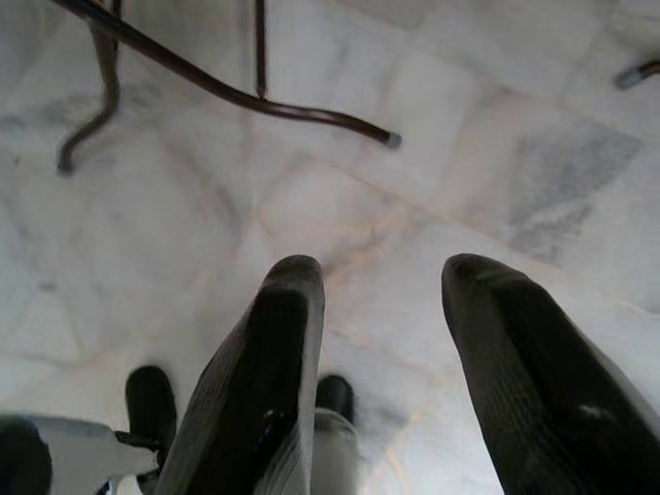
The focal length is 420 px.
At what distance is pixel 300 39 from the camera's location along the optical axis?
0.823 m

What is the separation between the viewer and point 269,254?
716mm

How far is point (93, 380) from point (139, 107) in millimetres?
534

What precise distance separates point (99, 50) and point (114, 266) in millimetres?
381

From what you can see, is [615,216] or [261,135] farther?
[261,135]

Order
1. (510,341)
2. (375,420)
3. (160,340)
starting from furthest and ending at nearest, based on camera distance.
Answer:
(160,340) > (375,420) > (510,341)

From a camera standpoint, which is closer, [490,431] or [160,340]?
[490,431]

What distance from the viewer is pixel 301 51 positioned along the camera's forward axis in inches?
32.03

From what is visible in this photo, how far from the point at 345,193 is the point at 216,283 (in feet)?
0.887

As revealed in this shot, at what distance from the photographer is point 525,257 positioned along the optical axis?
0.653 m

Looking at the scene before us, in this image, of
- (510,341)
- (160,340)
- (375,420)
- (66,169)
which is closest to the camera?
(510,341)

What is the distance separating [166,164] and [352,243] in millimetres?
402

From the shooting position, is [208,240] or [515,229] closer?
[515,229]

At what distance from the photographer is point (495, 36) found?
79.0cm

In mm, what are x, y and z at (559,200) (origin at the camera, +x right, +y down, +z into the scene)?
(362, -71, 665)

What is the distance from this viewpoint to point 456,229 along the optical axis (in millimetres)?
678

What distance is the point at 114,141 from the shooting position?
85.0 centimetres

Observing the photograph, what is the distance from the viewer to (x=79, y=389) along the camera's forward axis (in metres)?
0.712

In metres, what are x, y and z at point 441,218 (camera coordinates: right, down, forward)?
(0.180, -0.044, 0.685)

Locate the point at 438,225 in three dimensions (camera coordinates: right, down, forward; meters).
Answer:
(0.174, -0.032, 0.683)

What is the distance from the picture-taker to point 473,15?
0.810m

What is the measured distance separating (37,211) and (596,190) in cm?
102.2

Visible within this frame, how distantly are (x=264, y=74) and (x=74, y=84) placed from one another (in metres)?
0.516
